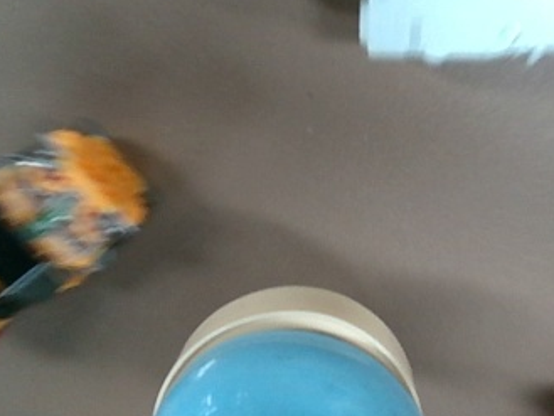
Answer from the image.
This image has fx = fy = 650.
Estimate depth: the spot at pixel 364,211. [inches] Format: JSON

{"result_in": 7.4}

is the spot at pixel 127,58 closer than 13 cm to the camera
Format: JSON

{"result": false}

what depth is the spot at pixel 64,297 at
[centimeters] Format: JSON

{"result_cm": 21.1}

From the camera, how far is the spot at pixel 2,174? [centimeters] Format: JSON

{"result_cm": 17.1}

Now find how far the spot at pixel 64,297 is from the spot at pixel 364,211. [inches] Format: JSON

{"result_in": 3.9}

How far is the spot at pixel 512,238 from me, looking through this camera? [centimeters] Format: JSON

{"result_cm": 18.3}

